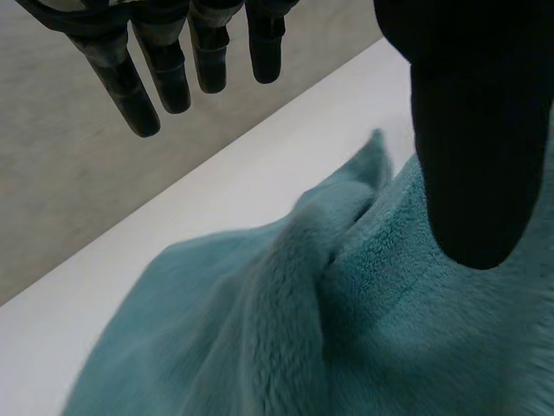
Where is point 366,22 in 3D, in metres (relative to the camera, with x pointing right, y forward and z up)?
(0.224, 0.851, 0.476)

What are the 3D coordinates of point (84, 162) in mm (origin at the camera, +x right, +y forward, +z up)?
(-316, 551, 79)

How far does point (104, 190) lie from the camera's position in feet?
1.886

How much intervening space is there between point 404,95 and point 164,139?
1.480ft

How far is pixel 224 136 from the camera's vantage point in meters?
0.685

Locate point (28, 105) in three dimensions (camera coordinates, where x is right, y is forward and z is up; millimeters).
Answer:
(-367, 495, 155)

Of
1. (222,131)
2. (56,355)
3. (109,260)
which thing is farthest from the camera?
(222,131)

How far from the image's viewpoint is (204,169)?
2.109 feet

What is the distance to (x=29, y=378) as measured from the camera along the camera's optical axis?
14.85 inches

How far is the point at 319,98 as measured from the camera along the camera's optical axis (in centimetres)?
72.6

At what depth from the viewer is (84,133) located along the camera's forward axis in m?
0.543

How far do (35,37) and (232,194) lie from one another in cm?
36.1

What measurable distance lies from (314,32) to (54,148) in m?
0.582

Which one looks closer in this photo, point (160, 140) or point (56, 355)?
point (56, 355)

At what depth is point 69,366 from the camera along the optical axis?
0.374 metres

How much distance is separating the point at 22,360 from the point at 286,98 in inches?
25.33

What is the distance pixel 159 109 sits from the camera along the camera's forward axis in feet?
1.973

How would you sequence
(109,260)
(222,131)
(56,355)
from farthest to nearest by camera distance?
(222,131)
(109,260)
(56,355)

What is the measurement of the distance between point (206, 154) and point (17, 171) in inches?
11.92

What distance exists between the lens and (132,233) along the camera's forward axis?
1.808ft

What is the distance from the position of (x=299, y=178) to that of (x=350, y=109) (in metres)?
0.217

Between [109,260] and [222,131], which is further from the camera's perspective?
[222,131]
